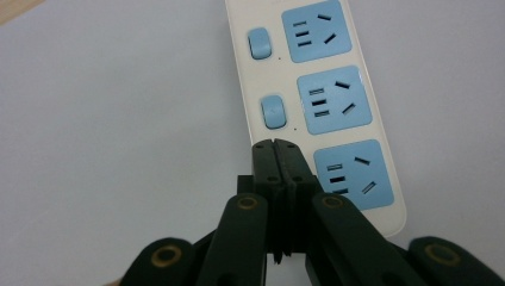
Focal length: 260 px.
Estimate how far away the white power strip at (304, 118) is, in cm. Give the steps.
True span ~ 6.9 cm
Opposite edges: (250, 134), (375, 99)
Span in the image = sqrt((375 - 250)**2 + (134 - 99)**2) = 130 px
Distance from the camera = focal length * true span / span in the image = 260 * 6.9 / 130 = 13.8 cm
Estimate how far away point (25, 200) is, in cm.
18.5
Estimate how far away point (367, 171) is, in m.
0.13
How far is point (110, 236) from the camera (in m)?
0.17
